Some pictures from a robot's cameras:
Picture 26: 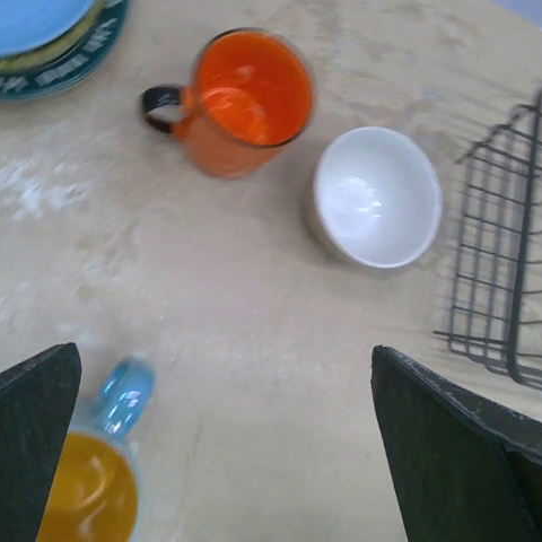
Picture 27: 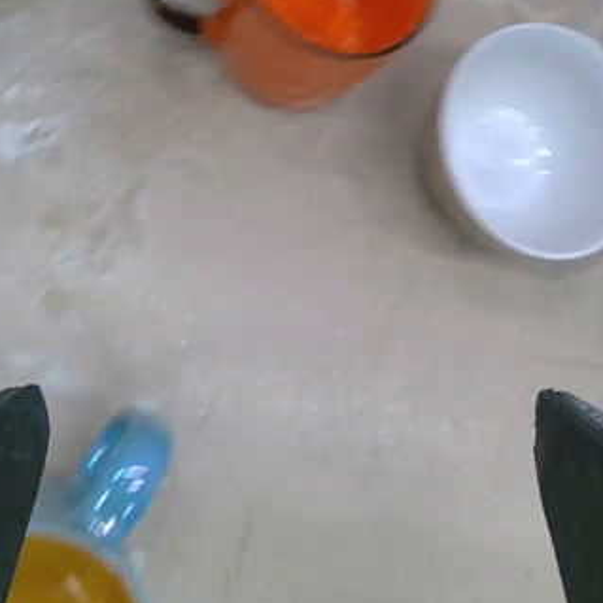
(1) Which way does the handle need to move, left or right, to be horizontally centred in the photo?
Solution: Right
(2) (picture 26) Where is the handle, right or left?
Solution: Left
